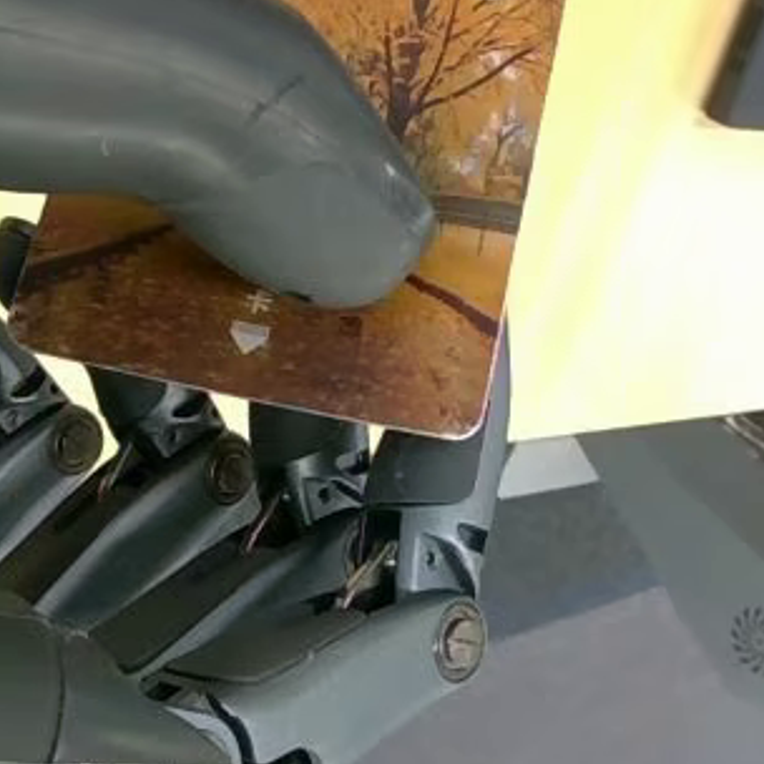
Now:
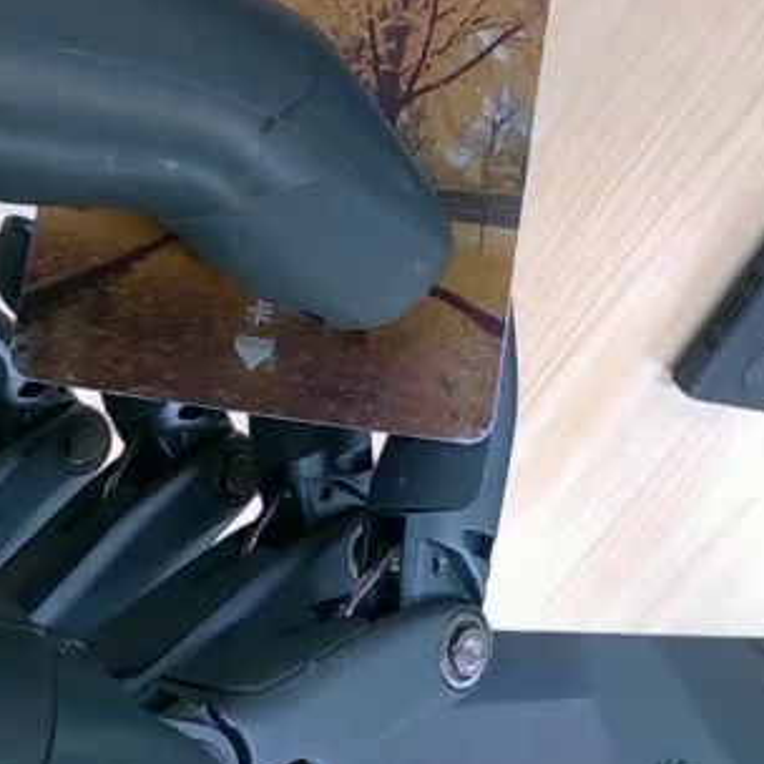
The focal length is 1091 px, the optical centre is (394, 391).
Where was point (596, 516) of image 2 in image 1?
[664, 287]
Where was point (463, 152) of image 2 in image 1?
moved
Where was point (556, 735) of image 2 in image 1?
[626, 637]
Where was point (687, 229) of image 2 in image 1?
out of view
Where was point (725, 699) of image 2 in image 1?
out of view
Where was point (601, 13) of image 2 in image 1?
out of view
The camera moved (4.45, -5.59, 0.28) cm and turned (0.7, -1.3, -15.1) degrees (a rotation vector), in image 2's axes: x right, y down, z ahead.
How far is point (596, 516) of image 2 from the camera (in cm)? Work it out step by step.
Same point in image 1: (664, 287)
Lens distortion: small
Corrected for the turn = (664, 287) rotated by (-0.7, 1.3, 15.1) degrees = (706, 377)
Disparity in y = 377 − 516 = -139 px
Pixels from centre = 377 − 391 = -14 px
Depth = (focal length × move down − pixels from centre × move ahead) / disparity = (1091 × (-5.59) − (-14) × 0.28) / (-139) = (-6098.69 − (-3.92)) / (-139) = -6094.77 / (-139) = 43.8 cm
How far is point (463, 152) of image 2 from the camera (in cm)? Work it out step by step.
Same point in image 1: it moved, so can't triangulate
Estimated depth ≈ 12.6 cm
